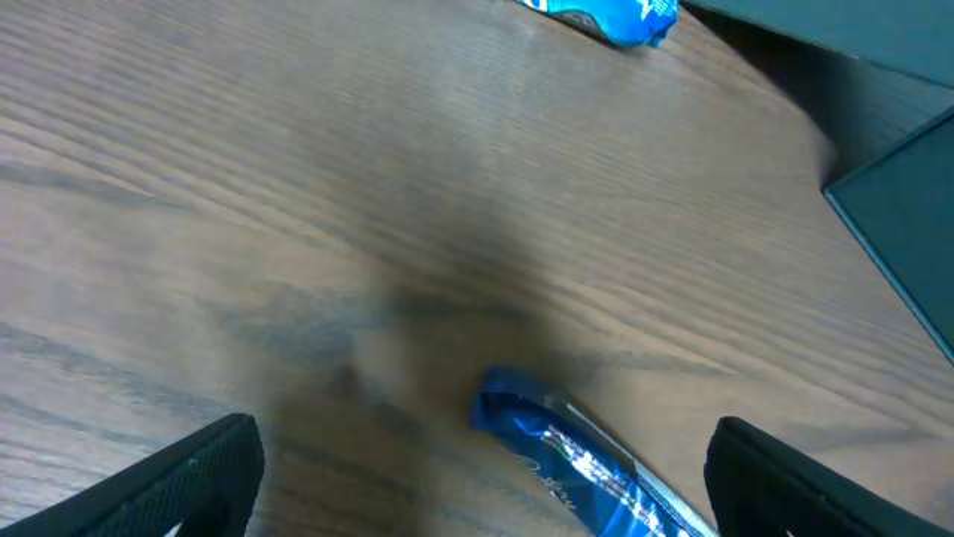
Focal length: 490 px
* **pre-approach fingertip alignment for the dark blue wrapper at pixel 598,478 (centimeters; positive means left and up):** (-4.5, -7.8)
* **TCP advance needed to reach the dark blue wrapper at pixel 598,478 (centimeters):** 5.8
